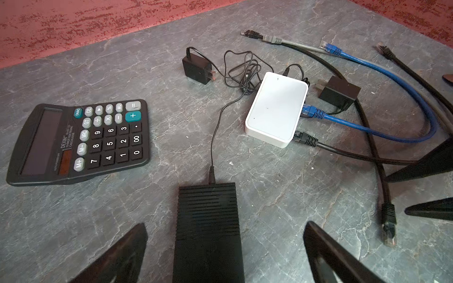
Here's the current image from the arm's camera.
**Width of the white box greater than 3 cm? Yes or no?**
yes

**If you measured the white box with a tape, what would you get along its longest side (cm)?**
10.8 cm

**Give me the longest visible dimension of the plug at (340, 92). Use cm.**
6.9 cm

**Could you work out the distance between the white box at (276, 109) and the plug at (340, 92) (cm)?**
11.8 cm

